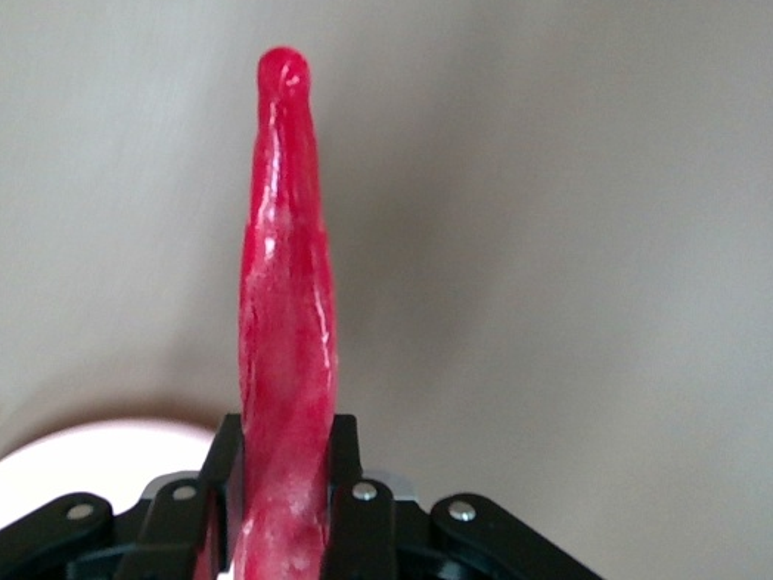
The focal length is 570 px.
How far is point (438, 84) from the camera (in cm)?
27.2
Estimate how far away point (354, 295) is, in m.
0.289
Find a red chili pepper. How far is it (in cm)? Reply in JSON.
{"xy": [285, 315], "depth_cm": 13.5}
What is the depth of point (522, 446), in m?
0.318
